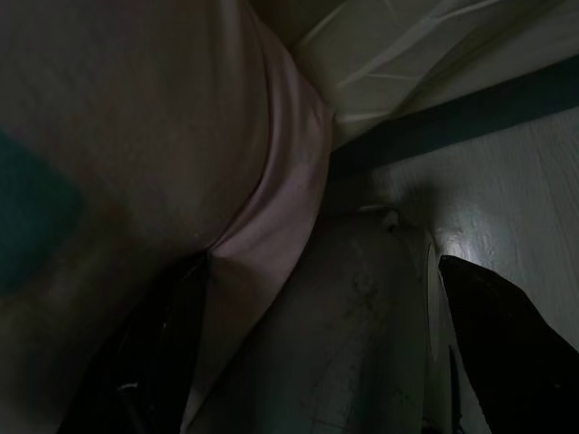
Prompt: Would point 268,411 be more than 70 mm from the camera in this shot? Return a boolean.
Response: True

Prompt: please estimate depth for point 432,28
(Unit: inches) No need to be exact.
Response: 6

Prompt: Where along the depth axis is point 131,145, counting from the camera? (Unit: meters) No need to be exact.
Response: 0.07

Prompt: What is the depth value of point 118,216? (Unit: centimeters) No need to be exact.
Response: 8

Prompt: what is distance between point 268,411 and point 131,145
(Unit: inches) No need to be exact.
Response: 3

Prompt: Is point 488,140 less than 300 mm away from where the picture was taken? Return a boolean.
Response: False

